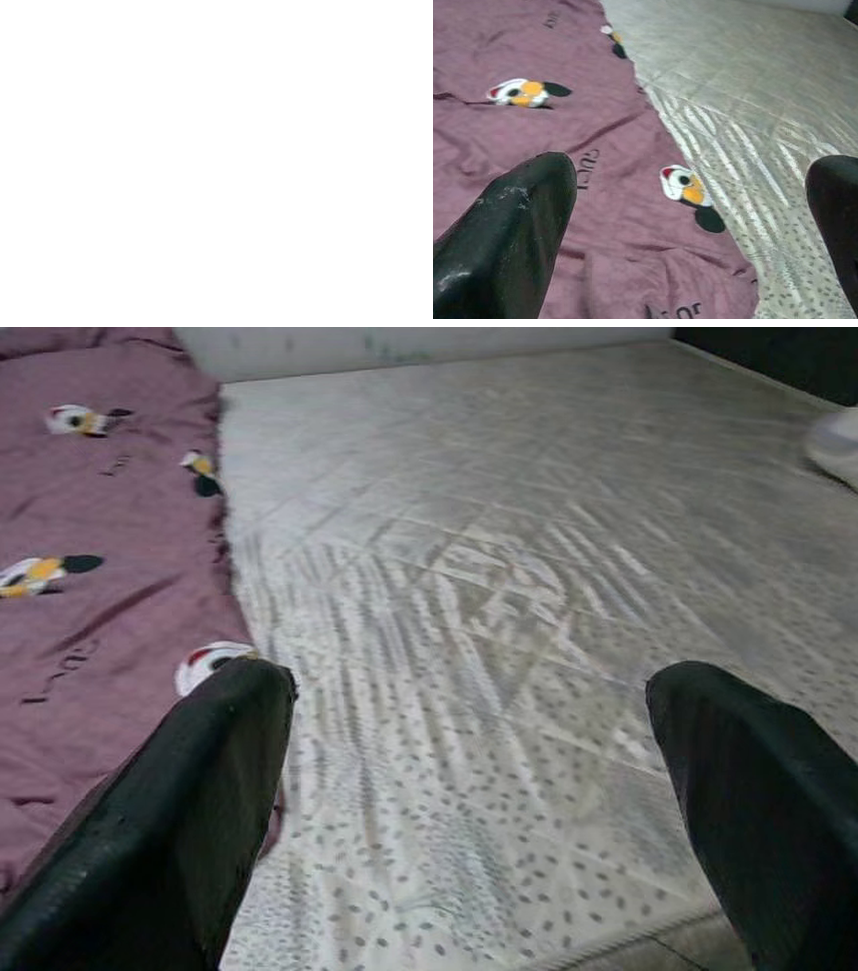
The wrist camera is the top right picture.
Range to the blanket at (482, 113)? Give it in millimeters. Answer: about 596 millimetres
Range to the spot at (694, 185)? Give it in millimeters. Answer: about 586 millimetres
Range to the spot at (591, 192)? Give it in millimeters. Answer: about 514 millimetres
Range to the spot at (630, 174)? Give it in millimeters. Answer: about 561 millimetres
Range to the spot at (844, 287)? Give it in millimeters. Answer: about 83 millimetres
